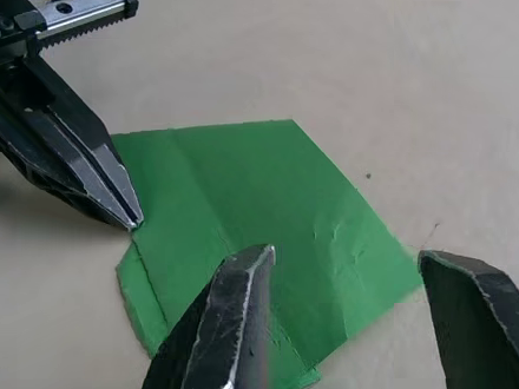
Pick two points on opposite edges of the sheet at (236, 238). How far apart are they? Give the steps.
Physical size ≈ 9.6 cm
Endpoints: (135, 331), (326, 157)
Apparent size = √((326 - 135)² + (331 - 157)²) = 258 px
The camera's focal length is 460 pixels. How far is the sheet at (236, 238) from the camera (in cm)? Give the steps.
Distance = focal length · physical size / apparent size = 460 · 9.6 / 258 = 17.1 cm
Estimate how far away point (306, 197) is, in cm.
17.6
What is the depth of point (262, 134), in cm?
20.0
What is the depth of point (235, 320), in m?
0.069
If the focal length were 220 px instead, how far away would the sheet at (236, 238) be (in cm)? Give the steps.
Distance = focal length · physical size / apparent size = 220 · 9.6 / 258 = 8.2 cm
